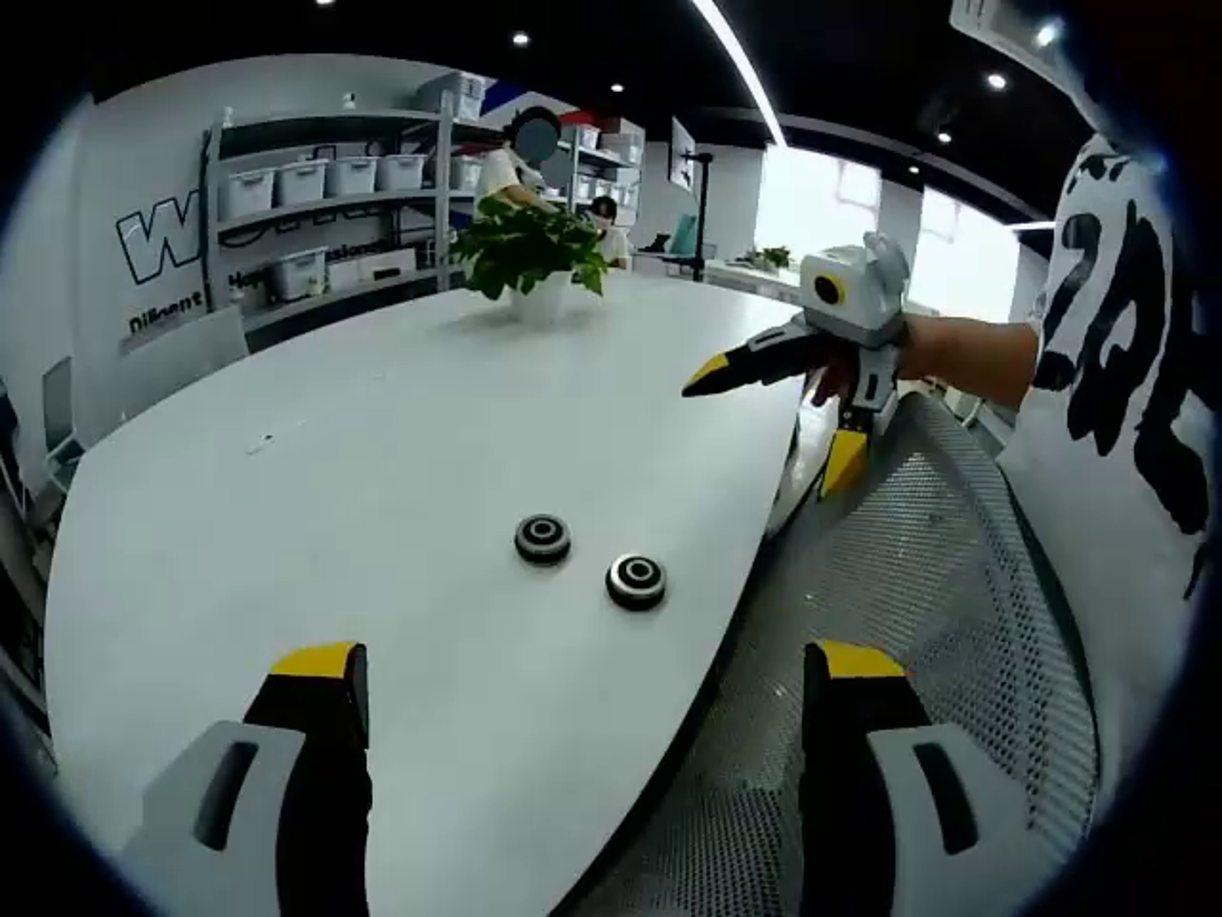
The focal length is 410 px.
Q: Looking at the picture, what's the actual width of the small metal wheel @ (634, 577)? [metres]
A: 0.042
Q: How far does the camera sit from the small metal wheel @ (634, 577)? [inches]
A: 10.9
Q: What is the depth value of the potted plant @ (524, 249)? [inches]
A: 30.0
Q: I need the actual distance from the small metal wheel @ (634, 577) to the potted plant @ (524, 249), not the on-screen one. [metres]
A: 0.752
